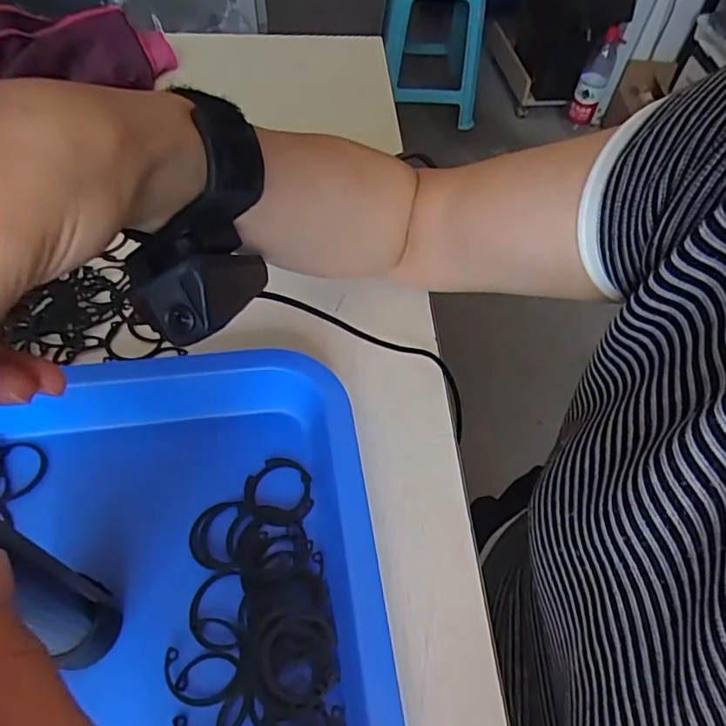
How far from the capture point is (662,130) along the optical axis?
0.747ft

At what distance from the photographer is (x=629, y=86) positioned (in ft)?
5.92

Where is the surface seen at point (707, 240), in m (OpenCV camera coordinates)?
(0.126, -0.045, 0.202)

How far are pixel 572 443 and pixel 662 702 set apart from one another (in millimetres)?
114

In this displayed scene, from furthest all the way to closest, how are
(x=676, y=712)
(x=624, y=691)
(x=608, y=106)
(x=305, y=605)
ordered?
(x=608, y=106) > (x=305, y=605) > (x=624, y=691) > (x=676, y=712)

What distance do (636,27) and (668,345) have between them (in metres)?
1.88

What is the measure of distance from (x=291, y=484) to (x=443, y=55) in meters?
2.12

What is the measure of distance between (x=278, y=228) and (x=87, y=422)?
0.527 ft

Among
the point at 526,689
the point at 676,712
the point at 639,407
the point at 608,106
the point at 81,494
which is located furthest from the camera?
the point at 608,106

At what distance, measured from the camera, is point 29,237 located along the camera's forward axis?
142 mm

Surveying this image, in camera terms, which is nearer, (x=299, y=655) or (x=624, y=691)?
(x=624, y=691)

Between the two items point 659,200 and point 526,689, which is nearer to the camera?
point 659,200

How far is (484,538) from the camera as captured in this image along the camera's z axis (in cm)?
46.4

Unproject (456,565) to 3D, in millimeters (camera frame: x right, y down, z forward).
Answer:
(50, 108, 295)

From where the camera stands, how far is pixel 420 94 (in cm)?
173.3

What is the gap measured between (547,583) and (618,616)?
0.05 metres

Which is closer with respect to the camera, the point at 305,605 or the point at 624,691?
the point at 624,691

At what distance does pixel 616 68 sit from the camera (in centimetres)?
175.3

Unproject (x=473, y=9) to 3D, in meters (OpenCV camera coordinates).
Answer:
(0.331, -1.064, 1.665)

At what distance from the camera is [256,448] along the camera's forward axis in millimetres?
325

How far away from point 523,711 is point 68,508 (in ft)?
0.93

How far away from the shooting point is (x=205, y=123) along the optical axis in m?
0.20

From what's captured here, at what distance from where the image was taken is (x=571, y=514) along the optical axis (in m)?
0.25
